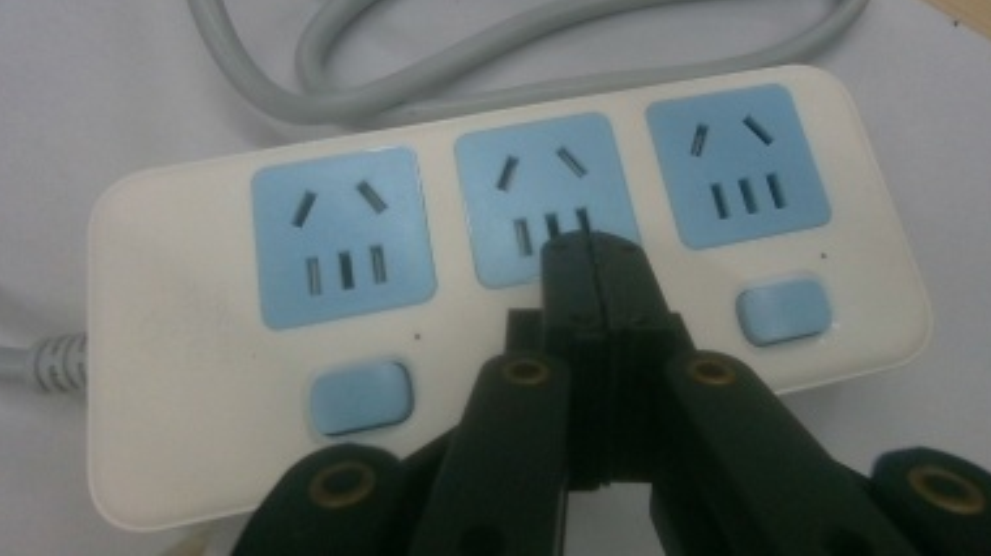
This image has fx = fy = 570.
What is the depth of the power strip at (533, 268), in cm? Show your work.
True size ≈ 16.3 cm
Opposite edges: (89, 364), (885, 193)
Size in the image = √((885 − 89)² + (364 − 193)²) = 814 px
Depth = focal length × true size ÷ size in the image = 570 × 16.3 ÷ 814 = 11.4 cm
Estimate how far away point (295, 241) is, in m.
0.113
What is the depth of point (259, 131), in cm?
15.0
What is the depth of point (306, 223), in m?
0.114
